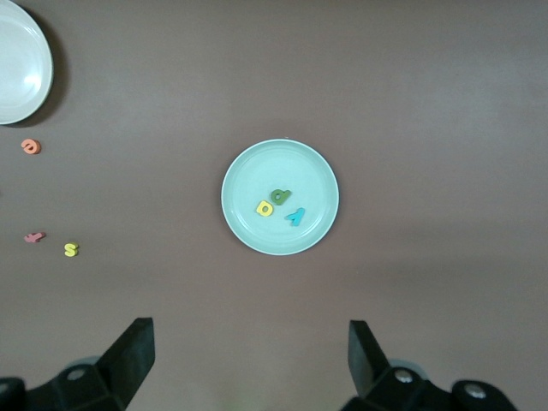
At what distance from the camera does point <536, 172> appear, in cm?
56.6 centimeters

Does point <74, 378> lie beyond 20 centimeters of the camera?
No

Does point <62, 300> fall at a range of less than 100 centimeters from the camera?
Yes

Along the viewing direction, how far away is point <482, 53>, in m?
0.536 meters

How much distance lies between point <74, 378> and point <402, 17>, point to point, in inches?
24.4 inches

